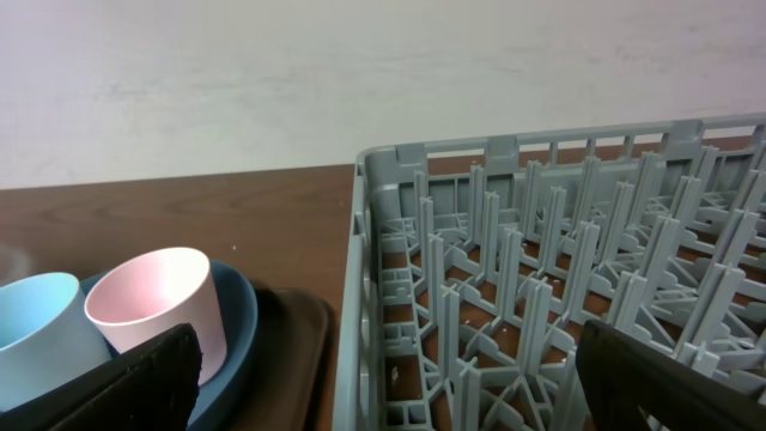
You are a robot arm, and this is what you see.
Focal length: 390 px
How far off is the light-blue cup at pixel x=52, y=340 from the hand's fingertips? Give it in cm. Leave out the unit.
24.0
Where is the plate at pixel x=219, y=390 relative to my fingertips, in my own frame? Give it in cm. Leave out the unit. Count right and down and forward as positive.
-9.5, 11.9, 9.2
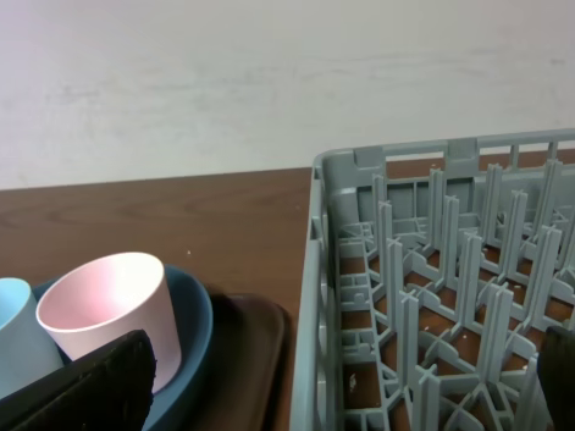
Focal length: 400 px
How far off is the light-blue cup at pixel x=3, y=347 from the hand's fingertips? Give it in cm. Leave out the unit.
24.0
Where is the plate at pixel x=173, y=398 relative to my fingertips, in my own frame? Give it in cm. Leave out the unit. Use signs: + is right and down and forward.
-9.5, 11.9, 9.2
